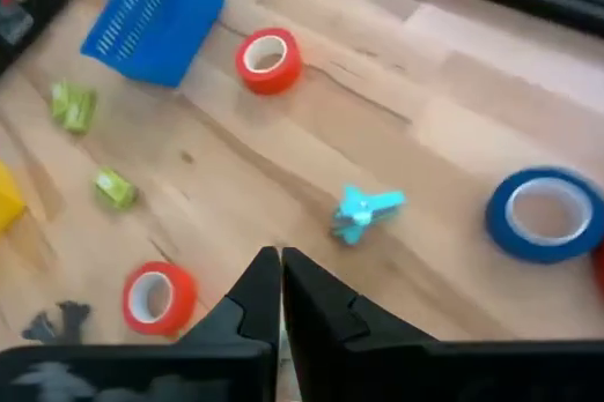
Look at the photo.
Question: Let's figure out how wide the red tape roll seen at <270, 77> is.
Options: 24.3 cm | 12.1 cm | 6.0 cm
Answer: 6.0 cm

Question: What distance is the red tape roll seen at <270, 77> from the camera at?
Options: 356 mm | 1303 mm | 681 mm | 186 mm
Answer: 356 mm

